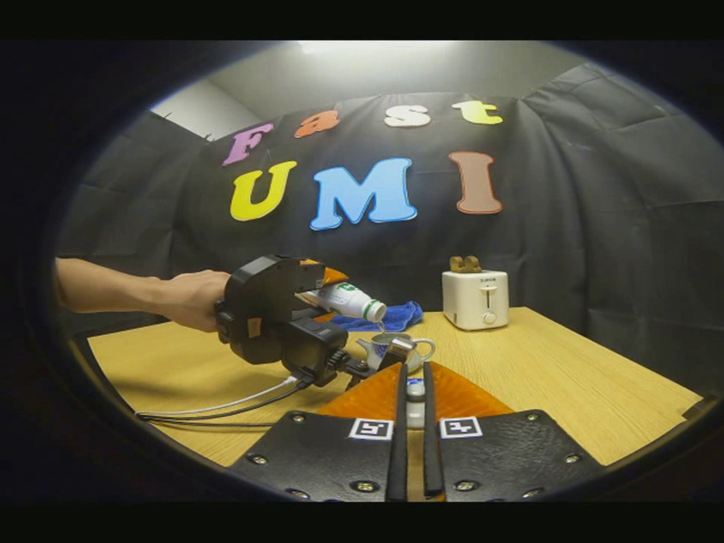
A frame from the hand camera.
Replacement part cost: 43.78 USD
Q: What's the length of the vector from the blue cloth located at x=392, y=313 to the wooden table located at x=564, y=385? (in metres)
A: roughly 0.494 m
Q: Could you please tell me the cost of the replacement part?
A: The replacement part costs 43.78 USD.
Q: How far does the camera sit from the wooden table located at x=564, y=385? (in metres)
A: roughly 0.162 m
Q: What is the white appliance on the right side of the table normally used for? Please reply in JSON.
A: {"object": "toaster", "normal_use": "toasting slices of bread"}
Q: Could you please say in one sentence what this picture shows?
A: A hand-held gripper tilts a white bottle over a small pot on a table, seen from the camera of another gripper.
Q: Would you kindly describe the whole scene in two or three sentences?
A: A light wooden table stands in front of black drapes decorated with large colourful letters reading "Fast UMI". On it are a white toaster, a blue cloth and a small pot with a handle. A person's arm reaches in from the left with a black gripper holding a white bottle over the pot, while another gripper with orange parts is in the foreground.
